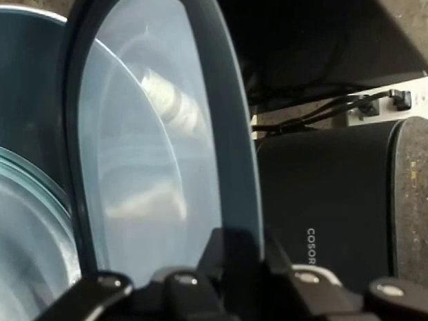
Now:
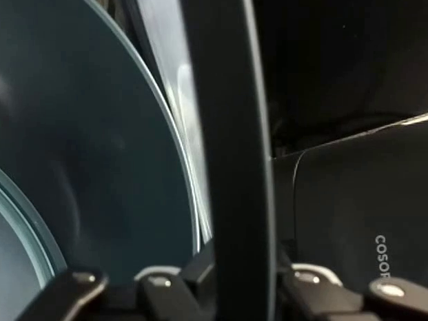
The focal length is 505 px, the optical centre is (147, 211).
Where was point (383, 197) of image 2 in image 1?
[317, 195]
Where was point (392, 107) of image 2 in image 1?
[347, 78]
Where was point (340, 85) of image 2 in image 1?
[303, 61]
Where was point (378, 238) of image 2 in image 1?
[309, 230]
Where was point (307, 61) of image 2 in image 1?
[273, 45]
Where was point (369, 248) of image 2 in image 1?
[302, 238]
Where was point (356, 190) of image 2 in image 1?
[298, 186]
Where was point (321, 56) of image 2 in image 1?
[285, 42]
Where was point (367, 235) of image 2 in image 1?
[301, 228]
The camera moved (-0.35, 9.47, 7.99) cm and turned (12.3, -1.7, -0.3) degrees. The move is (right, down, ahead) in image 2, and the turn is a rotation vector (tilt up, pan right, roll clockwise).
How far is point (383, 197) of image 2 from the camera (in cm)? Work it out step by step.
In image 1: (317, 195)
Lens distortion: small
Without the rotation = (317, 195) rotated by (-12.3, 1.7, 0.3) degrees = (337, 306)
Parallax in y = 306 − 197 = 109 px
Pixels from centre = 306 − 211 = 95 px
Depth = (focal length × move down − pixels from centre × move ahead) / parallax = (505 × 9.47 − 95 × 7.99) / 109 = (4782.35 − 759.05) / 109 = 4023.3 / 109 = 36.9 cm
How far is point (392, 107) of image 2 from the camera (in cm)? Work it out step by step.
In image 1: (347, 78)
Lens distortion: small
Without the rotation = (347, 78) rotated by (-12.3, 1.7, 0.3) degrees = (358, 190)
Parallax in y = 190 − 107 = 83 px
Pixels from centre = 190 − 211 = -21 px
Depth = (focal length × move down − pixels from centre × move ahead) / parallax = (505 × 9.47 − (-21) × 7.99) / 83 = (4782.35 − (-167.79)) / 83 = 4950.14 / 83 = 59.6 cm
